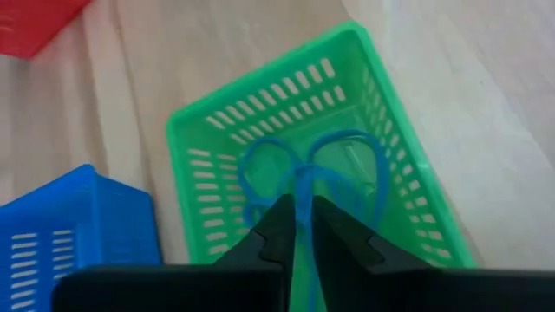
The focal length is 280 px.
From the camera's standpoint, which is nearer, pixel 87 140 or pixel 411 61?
pixel 411 61

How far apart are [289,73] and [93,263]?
22.6 cm

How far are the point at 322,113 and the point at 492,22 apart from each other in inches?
4.07

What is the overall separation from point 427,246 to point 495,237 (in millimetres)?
35

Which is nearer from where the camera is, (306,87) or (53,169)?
(306,87)

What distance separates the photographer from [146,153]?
0.235m

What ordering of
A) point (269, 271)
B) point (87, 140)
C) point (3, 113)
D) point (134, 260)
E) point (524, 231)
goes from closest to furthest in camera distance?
point (269, 271) → point (524, 231) → point (134, 260) → point (87, 140) → point (3, 113)

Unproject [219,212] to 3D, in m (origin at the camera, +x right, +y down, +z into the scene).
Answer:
(-0.034, 0.032, 0.159)

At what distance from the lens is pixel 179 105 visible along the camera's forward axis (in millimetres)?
230

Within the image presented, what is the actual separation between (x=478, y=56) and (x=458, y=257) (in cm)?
11.7

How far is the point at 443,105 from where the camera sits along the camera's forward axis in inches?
6.10

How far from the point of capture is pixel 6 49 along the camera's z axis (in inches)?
12.11

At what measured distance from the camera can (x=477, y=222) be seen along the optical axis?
0.458 ft

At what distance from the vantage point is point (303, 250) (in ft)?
0.556

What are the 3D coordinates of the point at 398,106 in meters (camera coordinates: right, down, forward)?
(0.046, -0.019, 0.109)

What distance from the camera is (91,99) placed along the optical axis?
277 mm

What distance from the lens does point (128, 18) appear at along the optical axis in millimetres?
276
